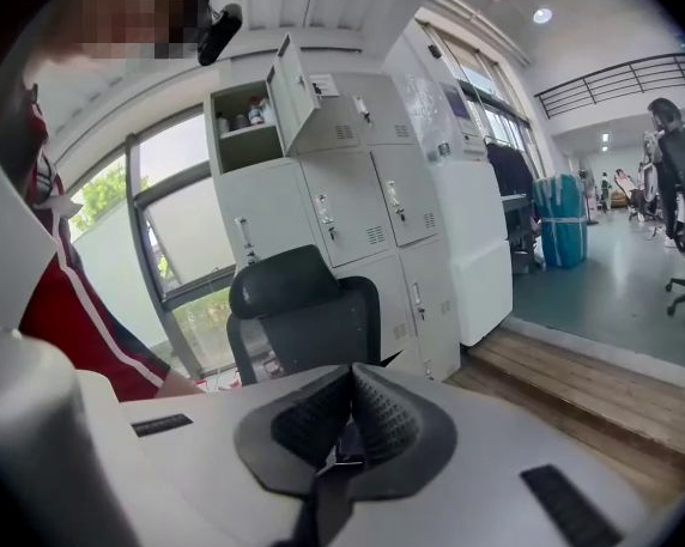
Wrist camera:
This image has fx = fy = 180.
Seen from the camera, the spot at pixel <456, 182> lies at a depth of 80 cm.
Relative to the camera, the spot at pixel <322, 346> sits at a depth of 53 cm.
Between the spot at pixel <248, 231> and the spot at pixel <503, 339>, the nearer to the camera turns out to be the spot at pixel <248, 231>.
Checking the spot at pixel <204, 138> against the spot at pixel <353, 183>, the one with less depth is the spot at pixel <353, 183>.
